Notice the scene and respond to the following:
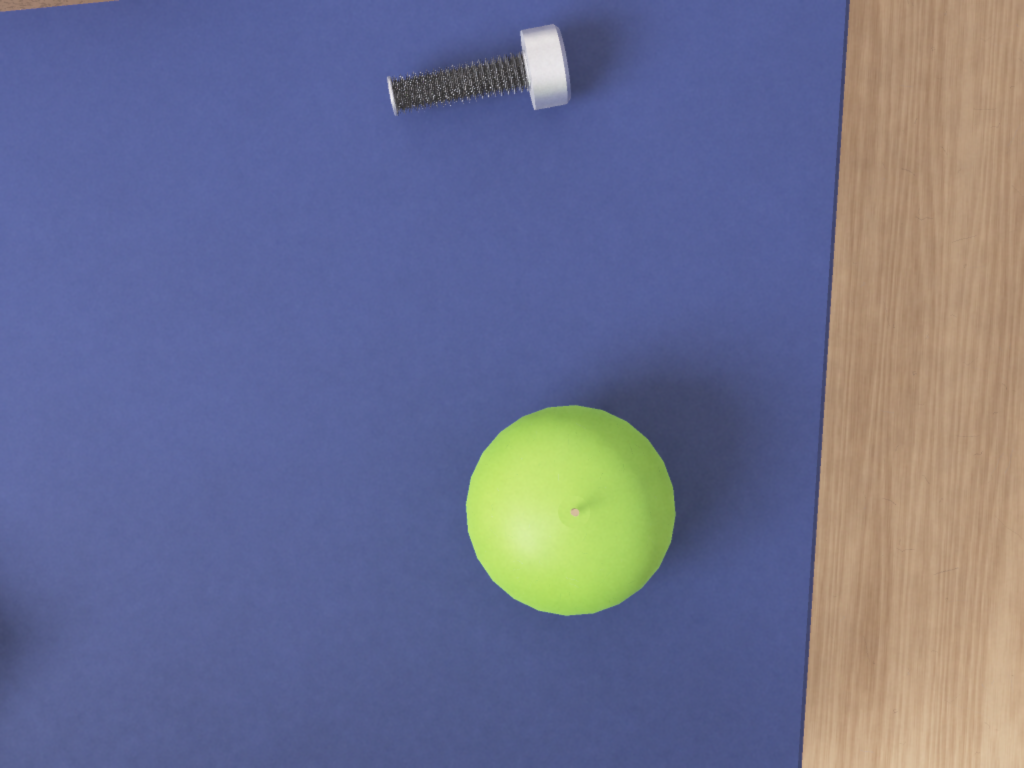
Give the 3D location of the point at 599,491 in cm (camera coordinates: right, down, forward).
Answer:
(2.9, 3.6, 40.7)

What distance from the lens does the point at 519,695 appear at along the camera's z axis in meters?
0.469

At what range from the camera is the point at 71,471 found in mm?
478

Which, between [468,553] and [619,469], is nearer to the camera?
[619,469]

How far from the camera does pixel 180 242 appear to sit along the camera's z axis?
1.589 feet

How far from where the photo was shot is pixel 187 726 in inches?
18.49

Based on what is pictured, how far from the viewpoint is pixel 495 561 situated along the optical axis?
420mm

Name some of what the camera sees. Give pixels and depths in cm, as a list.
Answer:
- bolt (524, 70): 46.7 cm

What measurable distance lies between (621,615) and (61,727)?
220 mm

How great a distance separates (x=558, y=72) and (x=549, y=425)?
5.38 inches

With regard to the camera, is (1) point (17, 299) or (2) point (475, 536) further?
(1) point (17, 299)

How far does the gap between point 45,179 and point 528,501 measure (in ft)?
0.785

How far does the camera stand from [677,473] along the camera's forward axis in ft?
1.559

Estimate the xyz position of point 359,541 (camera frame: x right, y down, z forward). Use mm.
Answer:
(-59, 61, 474)

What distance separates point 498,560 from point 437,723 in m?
0.090

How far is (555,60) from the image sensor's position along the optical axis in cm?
45.8

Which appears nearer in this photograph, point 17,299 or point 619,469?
point 619,469

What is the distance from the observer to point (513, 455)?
16.45 inches
